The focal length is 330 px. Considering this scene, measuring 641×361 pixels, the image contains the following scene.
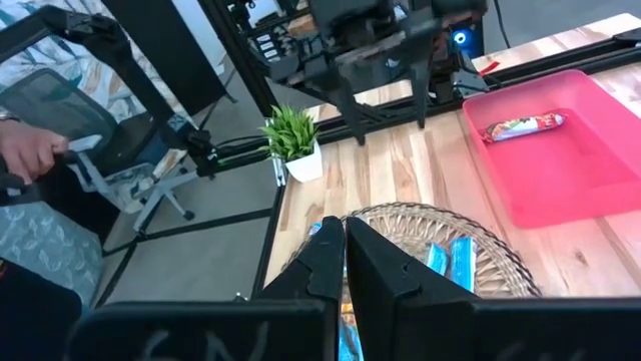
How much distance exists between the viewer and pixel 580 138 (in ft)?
1.67

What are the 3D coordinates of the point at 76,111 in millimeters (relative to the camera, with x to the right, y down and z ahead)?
(-1449, -397, 1934)

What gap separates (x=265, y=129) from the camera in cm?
62.2

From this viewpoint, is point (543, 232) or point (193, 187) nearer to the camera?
point (543, 232)

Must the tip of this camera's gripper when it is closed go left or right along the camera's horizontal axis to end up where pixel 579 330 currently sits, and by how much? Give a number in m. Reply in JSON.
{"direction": "right", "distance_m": 0.018}

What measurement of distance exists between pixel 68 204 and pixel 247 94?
69.93 inches

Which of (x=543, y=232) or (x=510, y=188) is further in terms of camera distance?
(x=510, y=188)

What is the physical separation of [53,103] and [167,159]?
2.551 ft

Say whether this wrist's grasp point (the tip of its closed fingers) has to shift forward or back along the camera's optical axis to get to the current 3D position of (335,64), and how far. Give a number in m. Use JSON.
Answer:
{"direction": "forward", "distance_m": 0.180}

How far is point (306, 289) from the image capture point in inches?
2.42

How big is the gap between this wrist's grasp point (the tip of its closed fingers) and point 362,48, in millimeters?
222

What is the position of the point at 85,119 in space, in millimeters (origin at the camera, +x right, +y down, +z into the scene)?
(-1408, -353, 1953)

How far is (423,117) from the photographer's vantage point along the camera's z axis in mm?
283

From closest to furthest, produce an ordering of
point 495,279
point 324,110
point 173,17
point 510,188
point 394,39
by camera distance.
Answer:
point 394,39, point 495,279, point 510,188, point 324,110, point 173,17

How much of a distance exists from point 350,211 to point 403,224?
10.4 cm

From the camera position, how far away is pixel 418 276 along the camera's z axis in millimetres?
67

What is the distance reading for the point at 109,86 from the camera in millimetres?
2384

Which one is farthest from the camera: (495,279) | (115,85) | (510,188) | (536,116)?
(115,85)

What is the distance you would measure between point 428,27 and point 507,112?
0.42 m

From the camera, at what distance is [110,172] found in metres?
1.89

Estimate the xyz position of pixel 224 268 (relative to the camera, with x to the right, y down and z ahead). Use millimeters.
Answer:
(-497, 477, 1727)

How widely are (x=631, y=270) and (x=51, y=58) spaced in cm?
279.2

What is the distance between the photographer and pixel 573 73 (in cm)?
52.3

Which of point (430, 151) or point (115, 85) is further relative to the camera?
point (115, 85)

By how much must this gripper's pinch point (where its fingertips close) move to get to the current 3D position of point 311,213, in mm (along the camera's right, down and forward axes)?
(-23, 47, 511)

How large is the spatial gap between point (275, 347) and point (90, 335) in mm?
19

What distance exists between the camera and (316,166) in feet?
2.19
